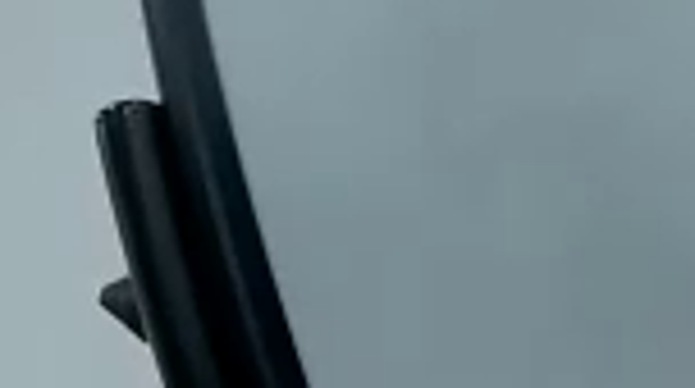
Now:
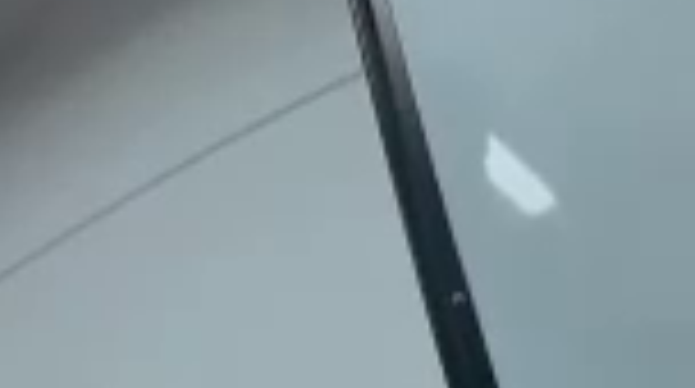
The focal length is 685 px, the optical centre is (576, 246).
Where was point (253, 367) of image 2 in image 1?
[83, 130]
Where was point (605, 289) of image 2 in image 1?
out of view
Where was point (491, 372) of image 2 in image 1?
out of view
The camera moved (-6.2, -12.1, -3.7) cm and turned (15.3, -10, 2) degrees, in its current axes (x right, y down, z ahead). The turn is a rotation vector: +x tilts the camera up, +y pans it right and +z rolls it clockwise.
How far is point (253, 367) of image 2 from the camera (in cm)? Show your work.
Same point in image 1: (83, 130)
Lens distortion: too large to triangulate
Depth ≈ 138.8 cm
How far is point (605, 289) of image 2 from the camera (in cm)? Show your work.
Same point in image 1: out of view, so can't triangulate
Depth ≈ 26.9 cm
